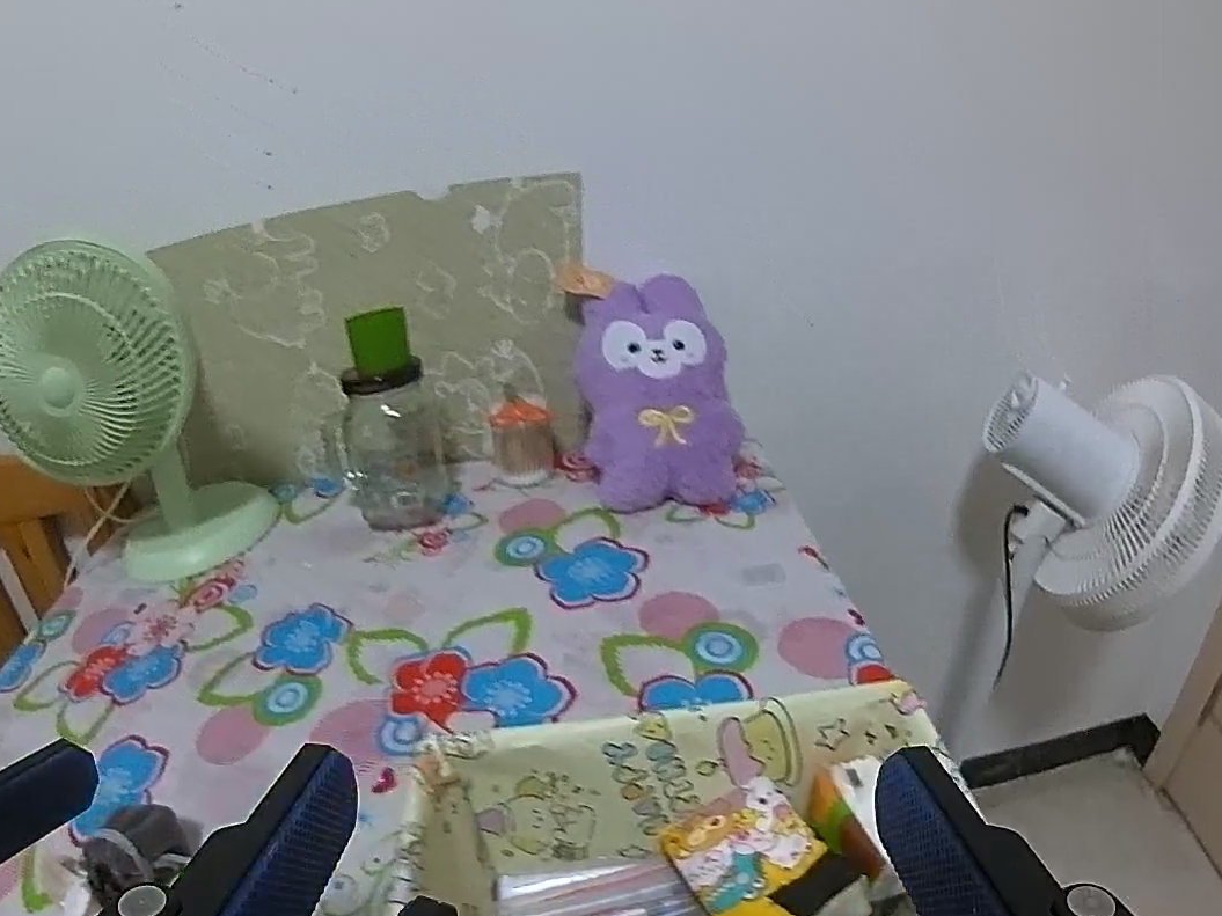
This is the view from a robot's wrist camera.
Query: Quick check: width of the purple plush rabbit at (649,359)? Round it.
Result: 12 centimeters
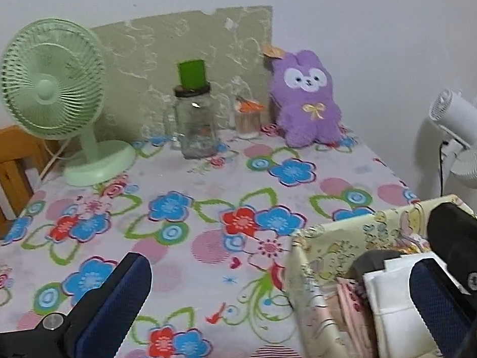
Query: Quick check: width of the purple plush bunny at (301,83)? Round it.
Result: 12 centimeters
